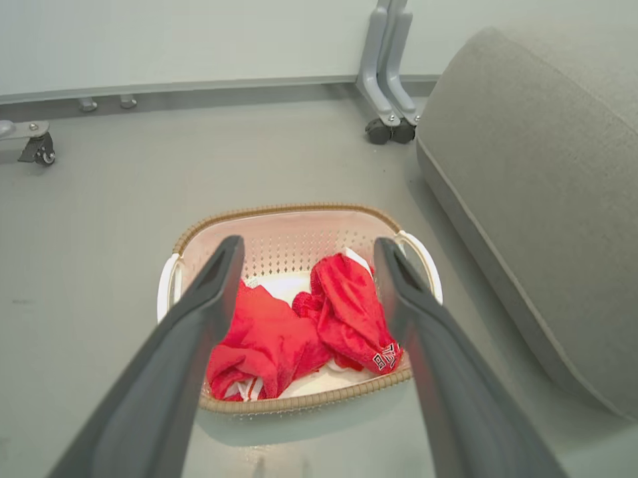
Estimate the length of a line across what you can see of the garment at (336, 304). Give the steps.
Actual span: about 15.2 cm
Edges: (319, 261), (362, 368)
Span in the image = sqrt((362 - 319)^2 + (368 - 261)^2) = 115 px
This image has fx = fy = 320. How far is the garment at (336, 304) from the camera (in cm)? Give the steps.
Distance from the camera = focal length * actual span / span in the image = 320 * 15.2 / 115 = 42.3 cm
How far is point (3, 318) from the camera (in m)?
0.457
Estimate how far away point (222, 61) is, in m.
0.728
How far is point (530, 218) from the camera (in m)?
0.407
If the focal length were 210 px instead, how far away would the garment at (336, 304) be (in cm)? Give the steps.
Distance from the camera = focal length * actual span / span in the image = 210 * 15.2 / 115 = 27.8 cm
